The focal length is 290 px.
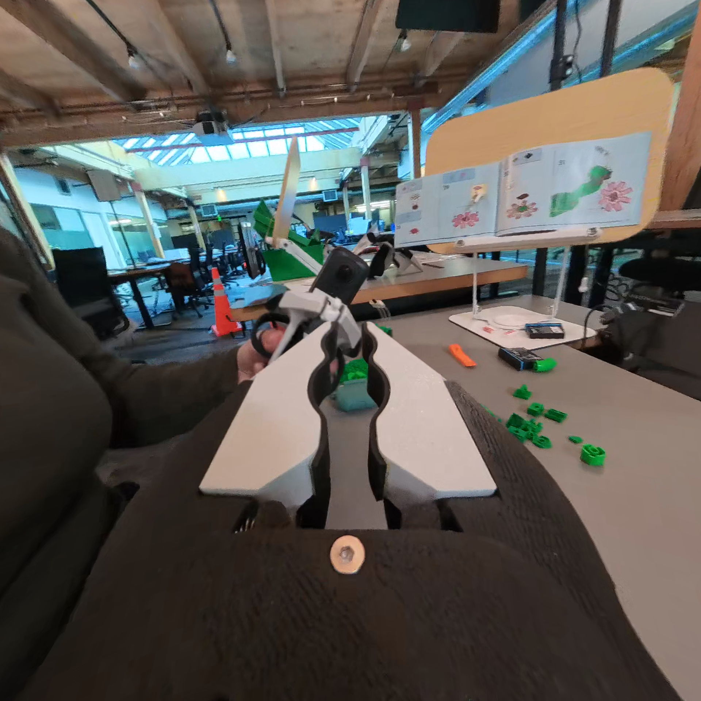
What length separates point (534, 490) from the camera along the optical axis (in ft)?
0.209

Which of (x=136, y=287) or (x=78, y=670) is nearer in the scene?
(x=78, y=670)

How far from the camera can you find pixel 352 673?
0.126 ft

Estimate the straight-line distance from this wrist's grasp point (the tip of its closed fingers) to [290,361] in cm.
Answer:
5.5

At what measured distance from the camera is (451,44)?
4.160 metres

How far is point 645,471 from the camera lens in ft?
0.802

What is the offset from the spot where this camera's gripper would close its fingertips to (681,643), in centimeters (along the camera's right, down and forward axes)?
(16.9, 16.3, -0.3)

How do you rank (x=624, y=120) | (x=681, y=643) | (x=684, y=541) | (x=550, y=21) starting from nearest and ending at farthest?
(x=681, y=643), (x=684, y=541), (x=624, y=120), (x=550, y=21)

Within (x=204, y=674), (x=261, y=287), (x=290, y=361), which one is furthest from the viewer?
(x=261, y=287)

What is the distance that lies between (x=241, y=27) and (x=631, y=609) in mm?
5762

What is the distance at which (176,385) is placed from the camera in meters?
0.340

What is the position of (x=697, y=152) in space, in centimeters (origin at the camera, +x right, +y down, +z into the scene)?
(217.3, -124.3, 184.2)

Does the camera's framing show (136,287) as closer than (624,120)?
No

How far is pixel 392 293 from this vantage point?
0.717m

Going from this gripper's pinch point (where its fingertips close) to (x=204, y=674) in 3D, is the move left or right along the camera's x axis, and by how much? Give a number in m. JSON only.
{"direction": "left", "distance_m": 0.019}

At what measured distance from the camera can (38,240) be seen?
16.111ft

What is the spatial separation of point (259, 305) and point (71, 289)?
7.278 ft

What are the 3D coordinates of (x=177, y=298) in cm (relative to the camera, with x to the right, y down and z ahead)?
(-258.5, -77.8, 439.8)

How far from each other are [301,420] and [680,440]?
372 mm

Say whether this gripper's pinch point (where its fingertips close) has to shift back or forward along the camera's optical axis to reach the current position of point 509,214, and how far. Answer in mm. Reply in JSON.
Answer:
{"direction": "forward", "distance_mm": 339}

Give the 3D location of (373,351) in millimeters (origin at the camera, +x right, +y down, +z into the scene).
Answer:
(9, 0, 112)

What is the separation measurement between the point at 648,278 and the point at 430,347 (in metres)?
2.288

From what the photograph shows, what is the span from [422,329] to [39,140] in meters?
7.163

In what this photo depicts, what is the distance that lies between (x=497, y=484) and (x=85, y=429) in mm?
301

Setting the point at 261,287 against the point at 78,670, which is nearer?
the point at 78,670

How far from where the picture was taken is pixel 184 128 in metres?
4.788

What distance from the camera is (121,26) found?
3378 millimetres
